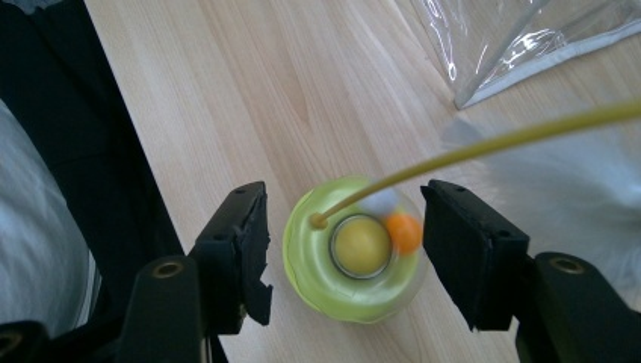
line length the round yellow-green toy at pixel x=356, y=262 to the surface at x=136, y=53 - 231 millimeters
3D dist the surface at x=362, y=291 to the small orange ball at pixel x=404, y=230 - 41 millimeters
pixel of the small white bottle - can't see any small white bottle
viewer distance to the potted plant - potted plant not found
